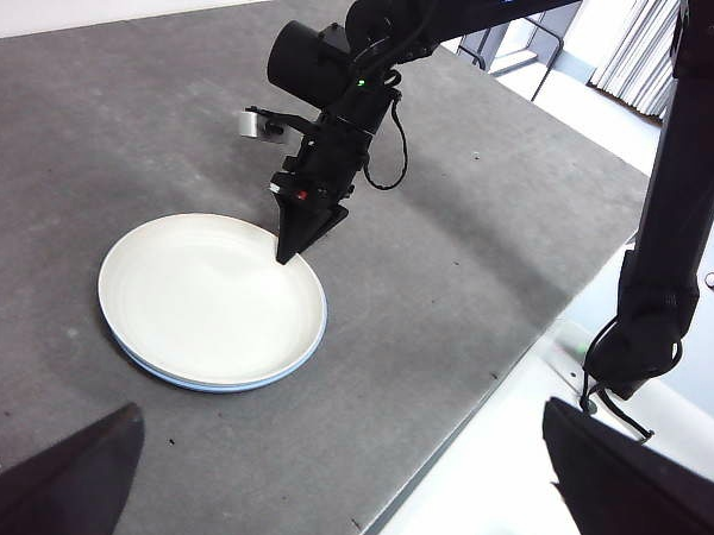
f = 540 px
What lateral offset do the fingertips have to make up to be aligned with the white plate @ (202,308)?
Left 0.138 metres
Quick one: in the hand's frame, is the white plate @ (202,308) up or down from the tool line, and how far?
Down 0.132 metres
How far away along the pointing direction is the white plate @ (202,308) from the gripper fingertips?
0.375 metres
